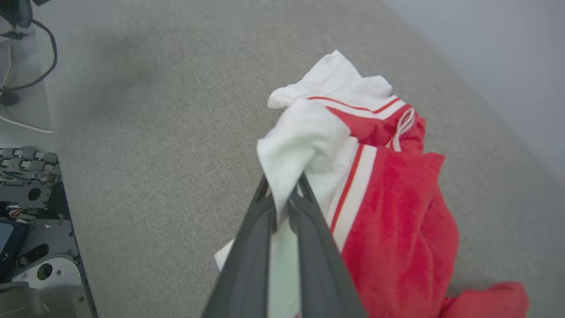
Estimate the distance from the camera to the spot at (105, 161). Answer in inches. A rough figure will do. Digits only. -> 8
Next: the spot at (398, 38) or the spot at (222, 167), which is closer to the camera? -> spot at (222, 167)
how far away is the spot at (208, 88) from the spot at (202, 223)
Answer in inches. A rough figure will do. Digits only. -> 6
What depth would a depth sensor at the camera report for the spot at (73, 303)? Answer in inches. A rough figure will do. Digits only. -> 7
